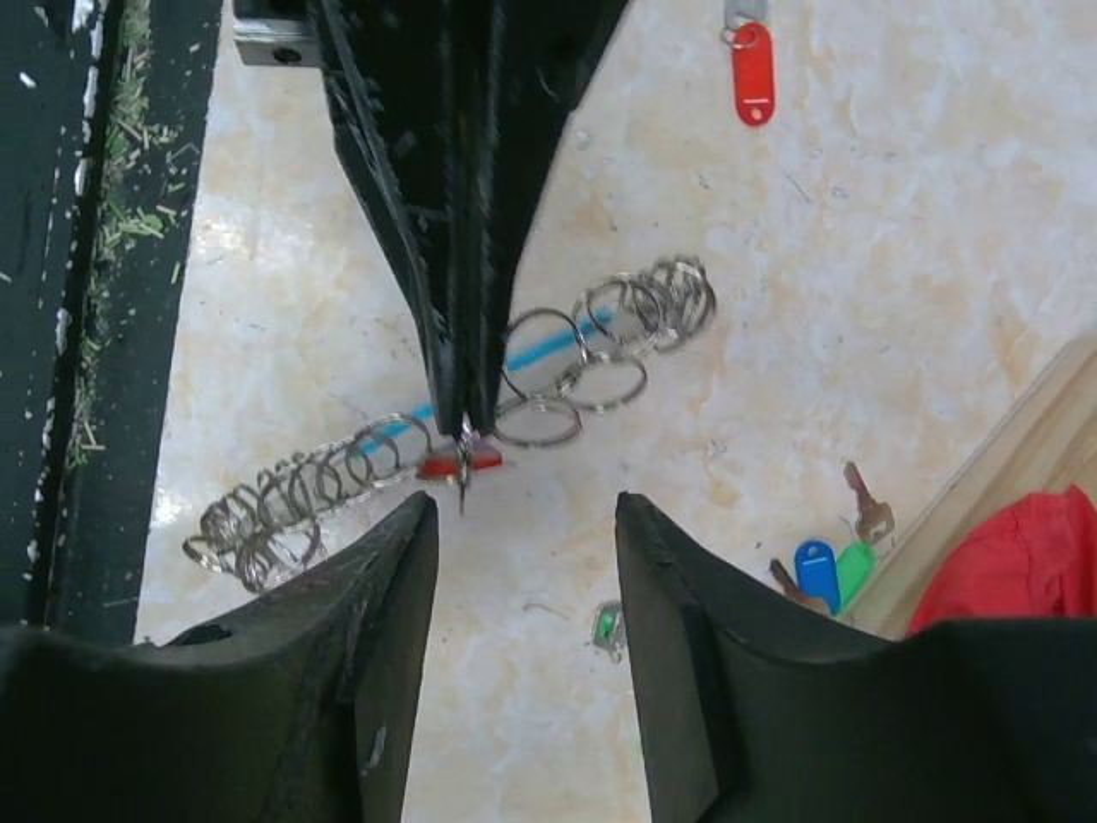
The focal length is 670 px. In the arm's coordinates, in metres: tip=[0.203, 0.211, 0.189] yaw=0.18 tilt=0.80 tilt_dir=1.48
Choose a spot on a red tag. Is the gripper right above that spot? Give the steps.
Red tag: pixel (751, 47)
Where the gripper would land: (435, 418)
Gap right in the image ≈ 0.157 m
Gap up in the image ≈ 0.186 m
Image right, in the arm's axes = (cos(yaw), sin(yaw)) = (cos(0.18), sin(0.18)) = (0.984, 0.179)
Image up, in the arm's axes = (-sin(yaw), cos(yaw)) = (-0.179, 0.984)
Move = gap right × image right + gap up × image up = 0.157 × (0.984, 0.179) + 0.186 × (-0.179, 0.984) = (0.121, 0.211) m
Goal = tip + move = (0.203, 0.211) + (0.121, 0.211) = (0.324, 0.422) m
Distance to move = √(0.121² + 0.211²) = 0.243 m
Lined up (within 0.02 m)? 0.243 ≥ 0.02, so no
